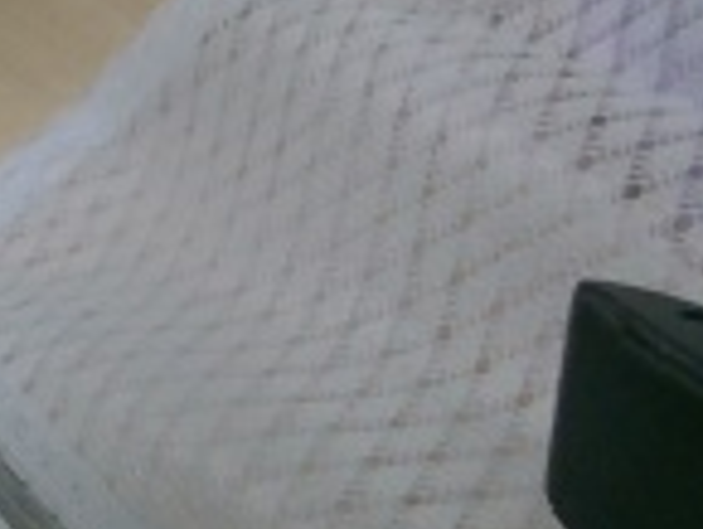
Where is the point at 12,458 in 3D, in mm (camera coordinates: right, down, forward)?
(-50, 29, 150)

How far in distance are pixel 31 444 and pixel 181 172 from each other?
0.166 feet

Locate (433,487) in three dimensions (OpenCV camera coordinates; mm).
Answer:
(9, 27, 135)

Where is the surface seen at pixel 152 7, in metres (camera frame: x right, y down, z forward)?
(-0.037, -0.048, 0.196)

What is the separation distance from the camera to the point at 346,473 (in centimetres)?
13.9

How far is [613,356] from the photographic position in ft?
0.30

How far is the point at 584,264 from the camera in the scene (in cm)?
14.7

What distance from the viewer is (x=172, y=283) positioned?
6.36 inches

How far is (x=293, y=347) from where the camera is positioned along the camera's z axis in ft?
0.50

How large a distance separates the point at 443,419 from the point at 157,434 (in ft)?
0.13

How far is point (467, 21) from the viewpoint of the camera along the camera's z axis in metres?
0.17

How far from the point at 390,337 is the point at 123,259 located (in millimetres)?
45

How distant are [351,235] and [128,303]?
0.04m

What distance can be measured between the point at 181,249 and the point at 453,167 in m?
0.04

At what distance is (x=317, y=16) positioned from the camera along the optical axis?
17.4 centimetres

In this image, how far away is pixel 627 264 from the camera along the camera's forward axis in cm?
14.6

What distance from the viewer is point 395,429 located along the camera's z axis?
0.14 m
